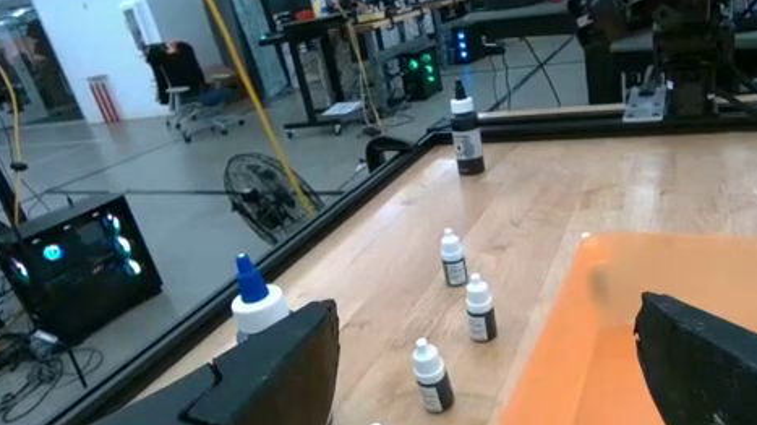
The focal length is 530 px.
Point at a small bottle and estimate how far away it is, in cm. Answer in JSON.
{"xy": [480, 294], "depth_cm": 35.5}
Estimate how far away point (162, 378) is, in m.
0.387
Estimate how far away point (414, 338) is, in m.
0.382
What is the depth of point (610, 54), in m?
1.058
